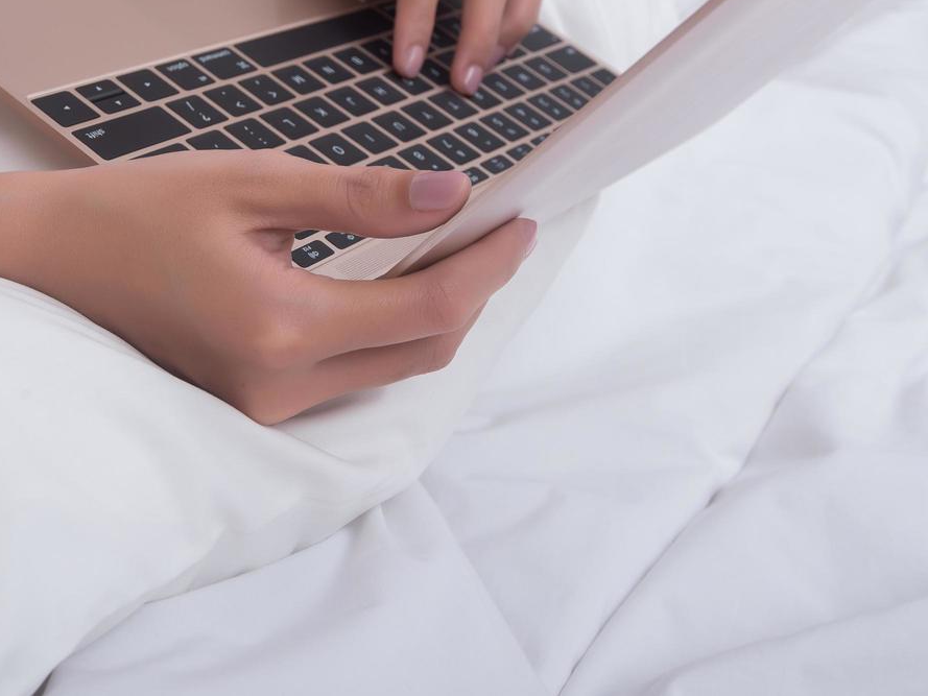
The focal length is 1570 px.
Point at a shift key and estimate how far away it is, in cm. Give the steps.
Pixel: (131, 133)
Edge pixels: (80, 141), (183, 124)
Apparent size = √((183 − 80)² + (141 − 124)²) = 104 px
Real size ≈ 3.5 cm
Depth = focal length × real size ÷ apparent size = 1570 × 3.5 ÷ 104 = 52.8 cm
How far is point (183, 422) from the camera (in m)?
0.428
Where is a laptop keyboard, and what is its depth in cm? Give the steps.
Pixel: (339, 103)
Edge pixels: (45, 112), (611, 80)
Apparent size = √((611 − 45)² + (112 − 80)²) = 567 px
Real size ≈ 20.9 cm
Depth = focal length × real size ÷ apparent size = 1570 × 20.9 ÷ 567 = 57.9 cm
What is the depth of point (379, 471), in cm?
46.0
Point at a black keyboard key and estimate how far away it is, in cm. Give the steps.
Pixel: (315, 37)
Edge pixels: (244, 54), (385, 19)
Apparent size = √((385 − 244)² + (54 − 19)²) = 145 px
Real size ≈ 5.7 cm
Depth = focal length × real size ÷ apparent size = 1570 × 5.7 ÷ 145 = 61.7 cm
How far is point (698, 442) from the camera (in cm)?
53.0
